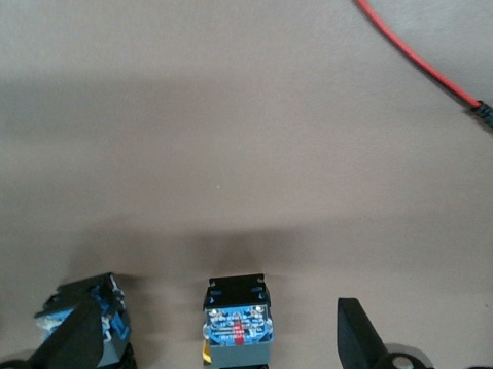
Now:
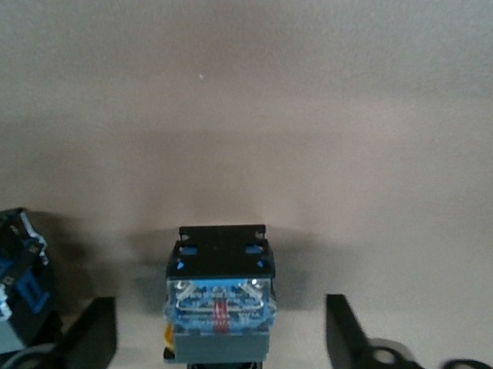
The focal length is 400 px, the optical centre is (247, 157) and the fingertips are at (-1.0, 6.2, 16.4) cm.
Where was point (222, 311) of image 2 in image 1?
[239, 328]
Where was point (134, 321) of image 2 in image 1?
[182, 347]
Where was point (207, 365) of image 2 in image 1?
out of view
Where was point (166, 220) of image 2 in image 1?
[201, 275]
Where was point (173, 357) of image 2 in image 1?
[210, 364]
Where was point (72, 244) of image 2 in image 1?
[142, 294]
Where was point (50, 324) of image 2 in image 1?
[128, 350]
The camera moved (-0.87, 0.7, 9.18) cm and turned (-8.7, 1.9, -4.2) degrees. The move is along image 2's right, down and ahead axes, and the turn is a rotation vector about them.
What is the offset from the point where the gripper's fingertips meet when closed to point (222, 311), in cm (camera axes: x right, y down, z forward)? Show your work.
In image 1: (239, 328)
Lens distortion: small
With the camera's turn undone = (239, 328) rotated by (8.7, -1.9, 4.2) degrees = (217, 259)
Disparity in y = 259 - 311 = -52 px
Pixels from centre = 259 - 157 = 102 px
Depth = (focal length * move down - pixels from centre * move ahead) / disparity = (400 * 0.7 - 102 * 9.18) / (-52) = (280 - 936.36) / (-52) = -656.36 / (-52) = 12.6 cm
Right of the camera = (x - centre x) * depth / focal length = (222 - 247) * 12.6 / 400 = -0.8 cm
Down from the camera = (y - centre y) * depth / focal length = (311 - 157) * 12.6 / 400 = 4.9 cm
Offset = (right, down, depth) - fingertips = (-0.8, 4.9, 12.6) - (-1.0, 6.2, 16.4) = (0.2, -1.3, -3.8) cm
Would the fingertips close on that exact spot? maybe
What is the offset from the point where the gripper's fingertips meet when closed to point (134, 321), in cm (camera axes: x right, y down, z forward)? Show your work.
In image 1: (182, 347)
Lens distortion: small
With the camera's turn undone = (182, 347) rotated by (8.7, -1.9, 4.2) degrees = (161, 273)
Disparity in y = 273 - 321 = -48 px
Pixels from centre = 273 - 157 = 116 px
Depth = (focal length * move down - pixels from centre * move ahead) / disparity = (400 * 0.7 - 116 * 9.18) / (-48) = (280 - 1064.88) / (-48) = -784.88 / (-48) = 16.4 cm
Right of the camera = (x - centre x) * depth / focal length = (134 - 247) * 16.4 / 400 = -4.6 cm
Down from the camera = (y - centre y) * depth / focal length = (321 - 157) * 16.4 / 400 = 6.7 cm
Offset = (right, down, depth) - fingertips = (-4.6, 6.7, 16.4) - (-1.0, 6.2, 16.4) = (-3.6, 0.5, 0.0) cm
Would the fingertips close on that exact spot? maybe
